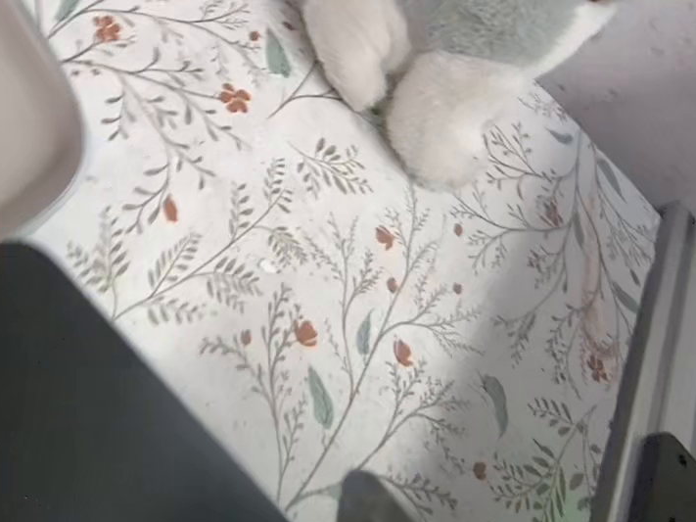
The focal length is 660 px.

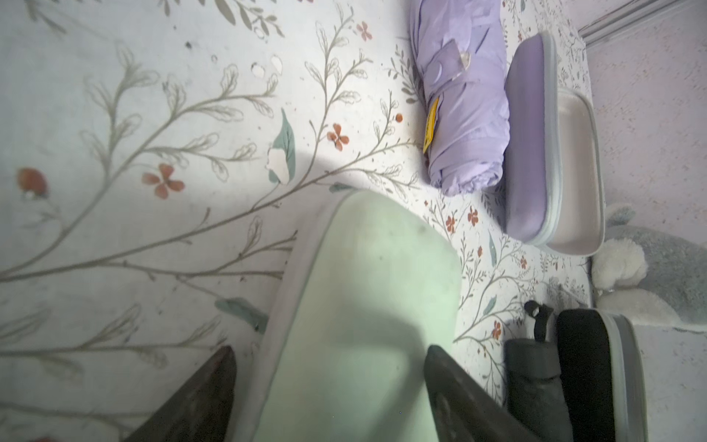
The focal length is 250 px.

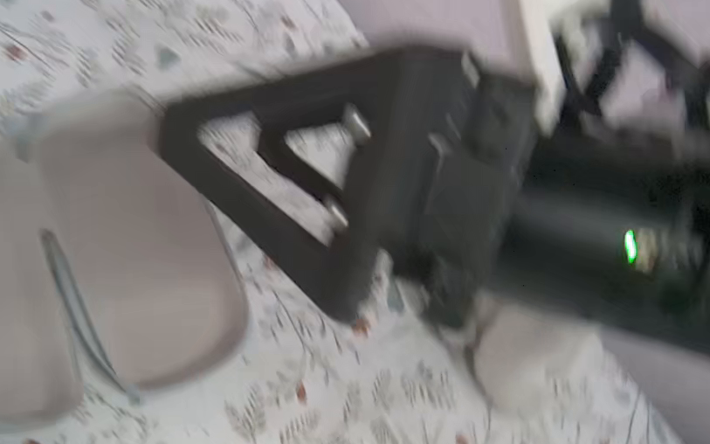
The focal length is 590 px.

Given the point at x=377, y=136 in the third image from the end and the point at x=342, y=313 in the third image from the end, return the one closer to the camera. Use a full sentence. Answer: Between the point at x=377, y=136 in the third image from the end and the point at x=342, y=313 in the third image from the end, the one more in the foreground is the point at x=342, y=313 in the third image from the end.
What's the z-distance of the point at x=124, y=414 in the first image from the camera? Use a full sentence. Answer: Looking through the camera, the point at x=124, y=414 in the first image is about 23.1 centimetres away.
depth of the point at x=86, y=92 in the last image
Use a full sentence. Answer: From the look of it, the point at x=86, y=92 in the last image is 39.4 centimetres from the camera.
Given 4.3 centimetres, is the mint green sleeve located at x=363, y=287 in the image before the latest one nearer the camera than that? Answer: No.
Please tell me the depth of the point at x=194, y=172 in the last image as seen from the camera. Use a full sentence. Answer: The point at x=194, y=172 in the last image appears at a camera distance of 16.5 centimetres.
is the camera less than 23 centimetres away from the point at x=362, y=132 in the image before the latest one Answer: Yes.
